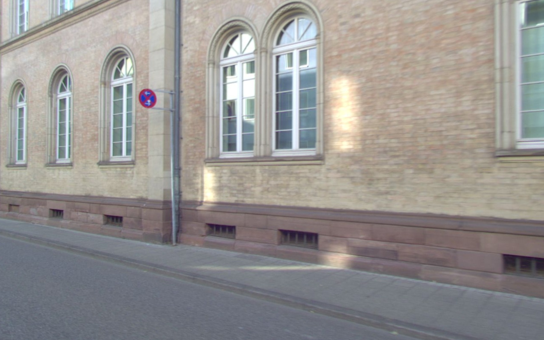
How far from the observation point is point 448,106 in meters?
6.11

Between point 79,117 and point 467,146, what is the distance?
965 cm

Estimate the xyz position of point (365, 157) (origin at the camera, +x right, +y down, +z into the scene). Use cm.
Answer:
(146, -19, 683)

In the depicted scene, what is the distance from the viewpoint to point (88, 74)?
36.3 ft

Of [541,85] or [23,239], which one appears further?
[23,239]

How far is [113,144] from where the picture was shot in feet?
35.6

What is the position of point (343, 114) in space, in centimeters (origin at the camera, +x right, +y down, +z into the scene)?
(115, -90, 706)

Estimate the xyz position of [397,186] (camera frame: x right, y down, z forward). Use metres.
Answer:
(1.86, 0.23, 6.51)

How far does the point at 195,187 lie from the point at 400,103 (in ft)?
15.0

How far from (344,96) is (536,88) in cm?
262

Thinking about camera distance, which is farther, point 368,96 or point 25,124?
point 25,124

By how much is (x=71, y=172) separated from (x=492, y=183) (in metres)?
10.2

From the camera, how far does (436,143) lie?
244 inches

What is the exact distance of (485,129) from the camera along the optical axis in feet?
19.2

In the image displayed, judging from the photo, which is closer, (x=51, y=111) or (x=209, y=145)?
(x=209, y=145)

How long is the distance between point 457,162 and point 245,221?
3.85 m

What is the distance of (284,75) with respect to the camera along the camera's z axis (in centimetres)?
847

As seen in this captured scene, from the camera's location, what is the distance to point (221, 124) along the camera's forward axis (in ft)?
29.4

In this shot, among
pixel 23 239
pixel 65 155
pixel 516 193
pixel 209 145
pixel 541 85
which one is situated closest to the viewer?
pixel 516 193

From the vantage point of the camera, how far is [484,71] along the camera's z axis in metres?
5.82

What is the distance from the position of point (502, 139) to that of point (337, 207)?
2.54 m

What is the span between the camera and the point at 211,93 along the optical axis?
885cm

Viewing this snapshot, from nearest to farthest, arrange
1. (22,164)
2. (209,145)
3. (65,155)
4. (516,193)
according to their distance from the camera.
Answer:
(516,193) → (209,145) → (65,155) → (22,164)
